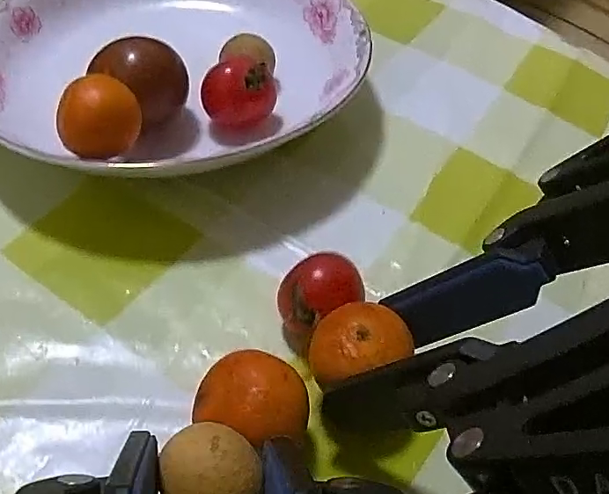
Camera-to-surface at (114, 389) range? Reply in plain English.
The scene depth at the surface at (114, 389) is 7.6in.
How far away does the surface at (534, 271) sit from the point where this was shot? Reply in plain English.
Relative to the camera, the surface at (534, 271) sits at a depth of 6.4in.
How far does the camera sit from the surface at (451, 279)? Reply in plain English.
Looking through the camera, the surface at (451, 279) is about 7.0in away.
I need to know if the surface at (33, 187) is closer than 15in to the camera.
Yes
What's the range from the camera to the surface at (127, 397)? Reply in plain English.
The scene depth at the surface at (127, 397) is 7.6in.
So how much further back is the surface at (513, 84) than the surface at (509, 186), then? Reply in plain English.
The extra depth of the surface at (513, 84) over the surface at (509, 186) is 1.9in.
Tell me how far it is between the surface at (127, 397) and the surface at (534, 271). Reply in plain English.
In the real scene, the surface at (127, 397) and the surface at (534, 271) are separated by 4.9in, point to point.
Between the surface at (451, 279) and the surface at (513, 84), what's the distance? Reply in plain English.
The vector from the surface at (451, 279) to the surface at (513, 84) has a length of 7.2in.
